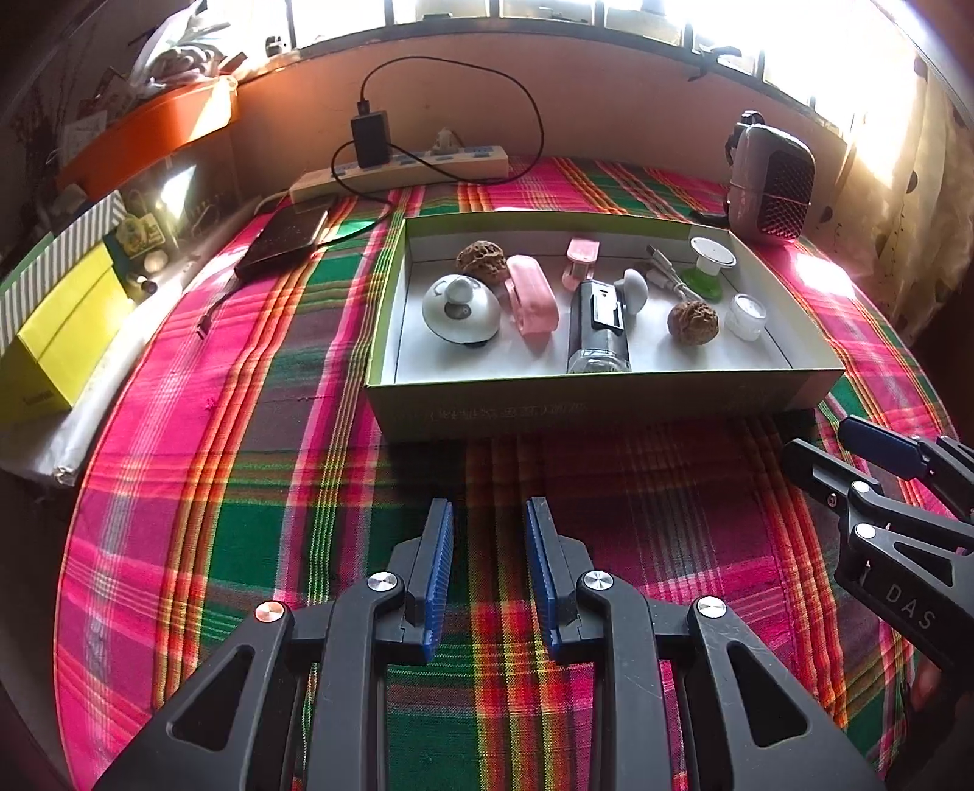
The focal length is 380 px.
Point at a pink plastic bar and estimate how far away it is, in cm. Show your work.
Pixel: (532, 300)
Endpoints: (510, 299), (551, 288)
Size in pixels = √((551 − 510)² + (299 − 288)²) = 42 px
Actual size ≈ 2.1 cm
Distance = focal length × actual size ÷ size in pixels = 380 × 2.1 ÷ 42 = 19.0 cm
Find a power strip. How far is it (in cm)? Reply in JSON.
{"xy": [481, 160], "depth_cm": 34.4}
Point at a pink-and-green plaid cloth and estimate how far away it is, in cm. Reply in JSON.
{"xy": [245, 476], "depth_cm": 14.6}
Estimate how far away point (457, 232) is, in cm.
22.2
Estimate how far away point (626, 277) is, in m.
0.19
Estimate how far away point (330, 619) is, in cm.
6.5
